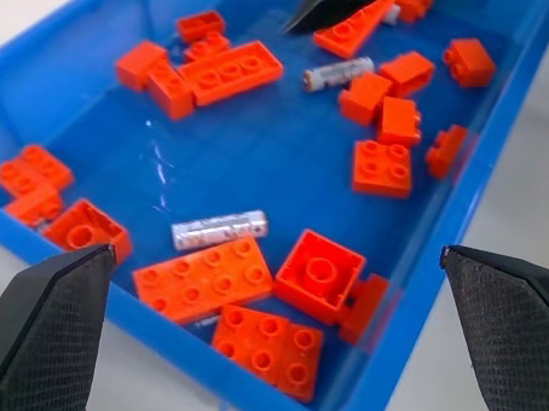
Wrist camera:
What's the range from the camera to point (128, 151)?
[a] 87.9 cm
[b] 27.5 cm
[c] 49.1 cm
b
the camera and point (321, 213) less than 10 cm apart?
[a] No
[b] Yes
a
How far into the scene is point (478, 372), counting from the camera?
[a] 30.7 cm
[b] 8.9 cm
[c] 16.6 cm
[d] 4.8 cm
b
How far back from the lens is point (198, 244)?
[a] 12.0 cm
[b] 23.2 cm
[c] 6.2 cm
b
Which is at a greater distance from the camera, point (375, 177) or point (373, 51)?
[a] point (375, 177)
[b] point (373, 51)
b
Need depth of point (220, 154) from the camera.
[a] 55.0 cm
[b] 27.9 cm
b
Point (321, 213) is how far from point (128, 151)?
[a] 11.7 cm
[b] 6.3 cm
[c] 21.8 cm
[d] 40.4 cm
a
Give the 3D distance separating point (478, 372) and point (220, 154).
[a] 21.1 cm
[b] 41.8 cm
a
